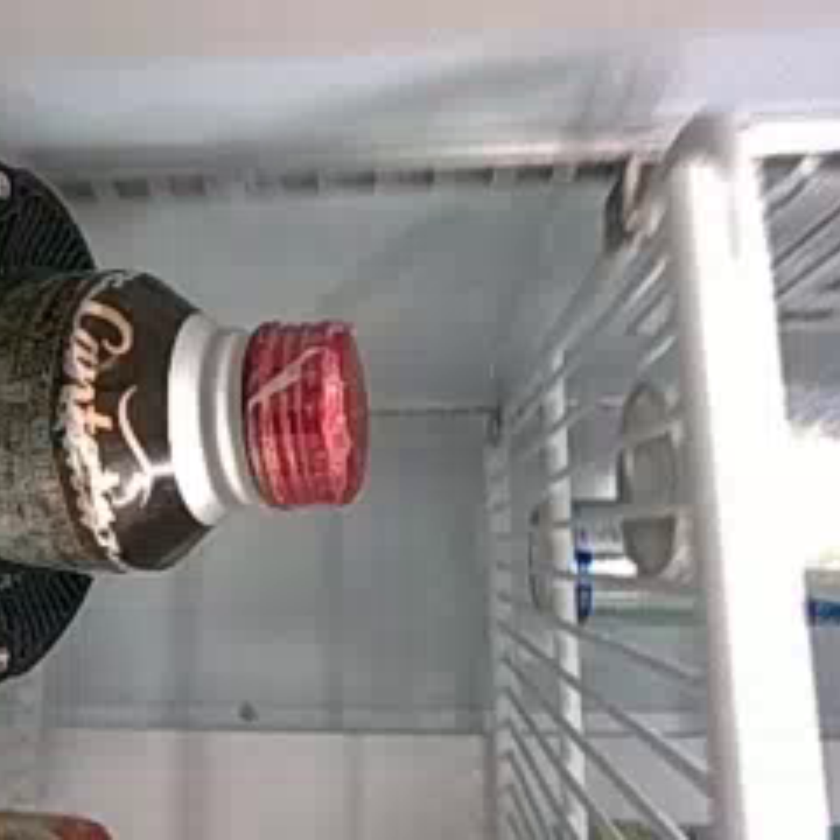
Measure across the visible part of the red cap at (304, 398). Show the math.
Real size ~ 3.2 cm
Edge pixels: (304, 323), (304, 505)
Size in pixels = 505 - 323 = 182 px
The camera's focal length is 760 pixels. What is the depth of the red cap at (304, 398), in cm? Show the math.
Depth = focal length * real size / size in pixels = 760 * 3.2 / 182 = 13.4 cm
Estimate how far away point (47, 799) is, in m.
0.45
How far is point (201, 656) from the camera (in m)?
0.47
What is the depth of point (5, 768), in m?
0.42
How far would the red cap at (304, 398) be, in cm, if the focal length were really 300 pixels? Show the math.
Depth = focal length * real size / size in pixels = 300 * 3.2 / 182 = 5.3 cm
